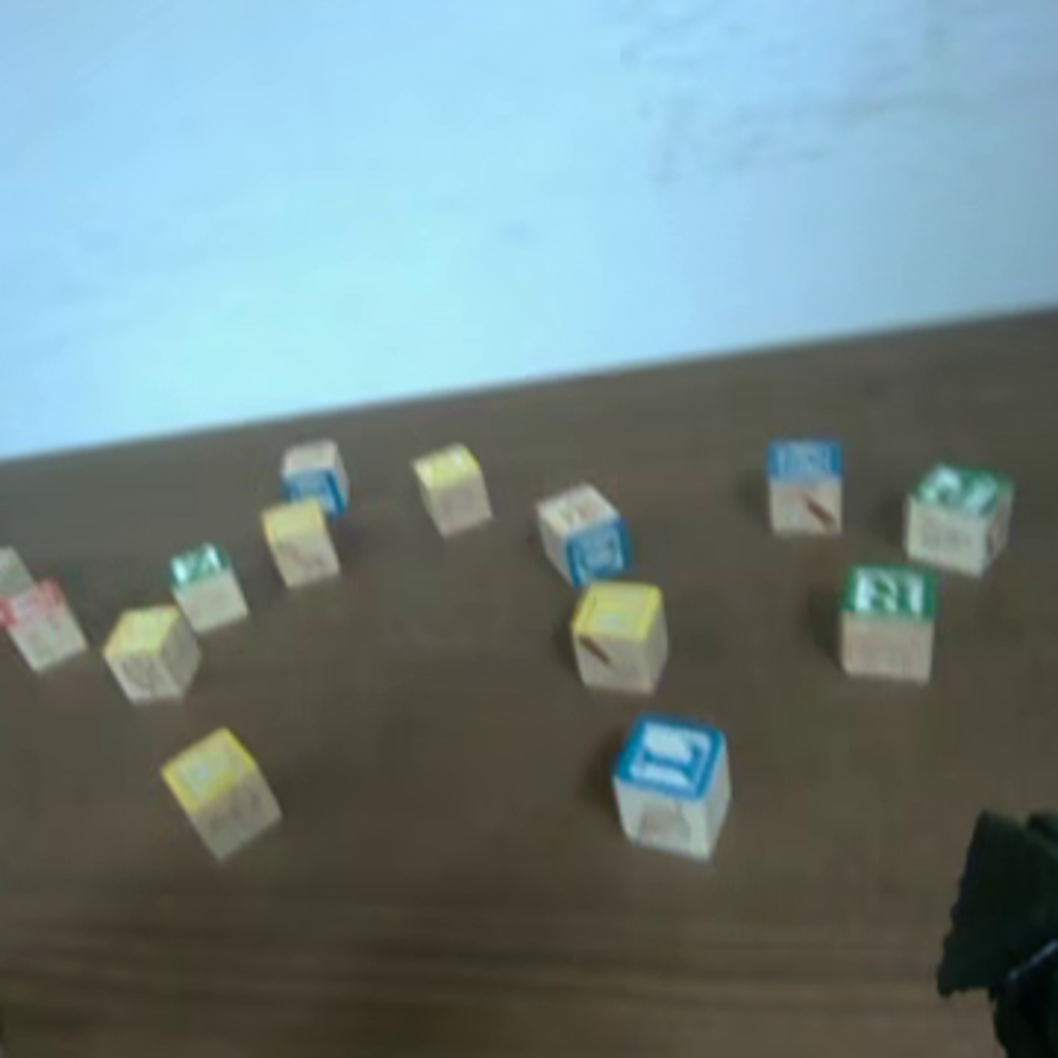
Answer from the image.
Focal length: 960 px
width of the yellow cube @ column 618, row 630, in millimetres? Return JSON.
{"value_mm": 37}
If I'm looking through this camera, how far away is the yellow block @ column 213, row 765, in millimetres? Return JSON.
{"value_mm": 372}
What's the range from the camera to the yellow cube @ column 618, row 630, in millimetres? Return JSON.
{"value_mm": 378}
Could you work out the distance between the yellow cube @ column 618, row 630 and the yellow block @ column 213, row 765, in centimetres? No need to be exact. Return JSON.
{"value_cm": 17}
